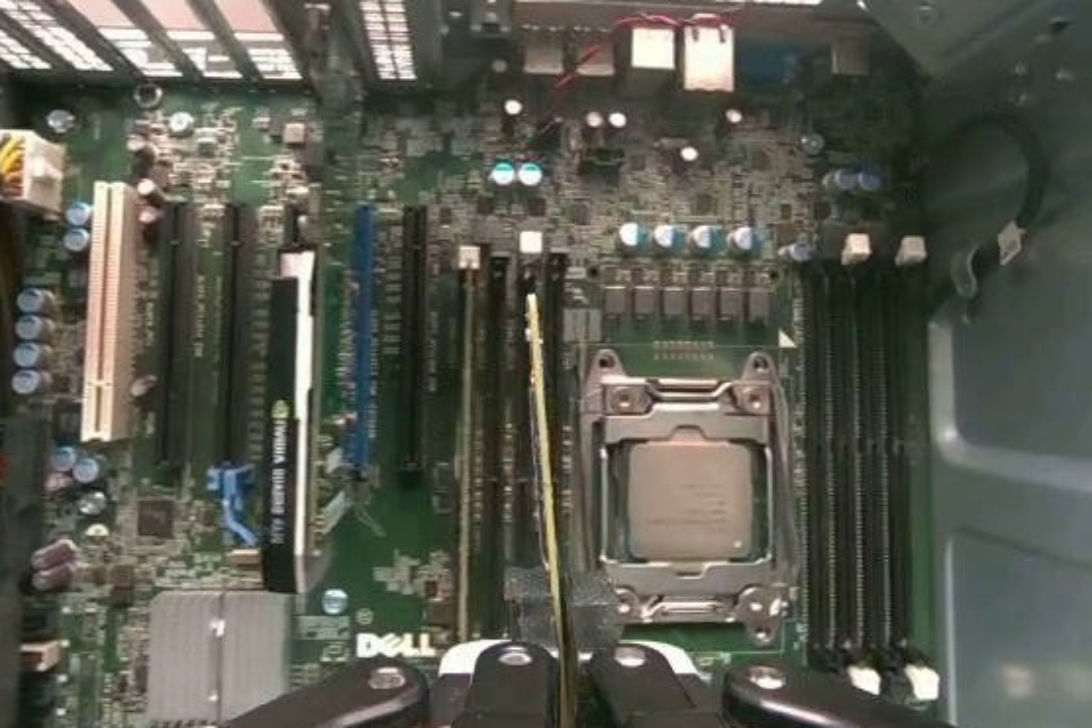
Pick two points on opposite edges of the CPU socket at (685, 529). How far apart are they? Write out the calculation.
Actual size: about 8.4 cm
Edge pixels: (683, 623), (689, 379)
Size in pixels = sqrt((689 - 683)^2 + (623 - 379)^2) = 244 px
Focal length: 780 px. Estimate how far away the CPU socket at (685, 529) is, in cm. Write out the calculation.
Depth = focal length * actual size / size in pixels = 780 * 8.4 / 244 = 26.9 cm
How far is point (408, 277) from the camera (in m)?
0.267
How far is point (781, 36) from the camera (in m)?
0.270
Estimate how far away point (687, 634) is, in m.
0.271
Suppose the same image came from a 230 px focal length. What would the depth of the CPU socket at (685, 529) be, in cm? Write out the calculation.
Depth = focal length * actual size / size in pixels = 230 * 8.4 / 244 = 7.9 cm
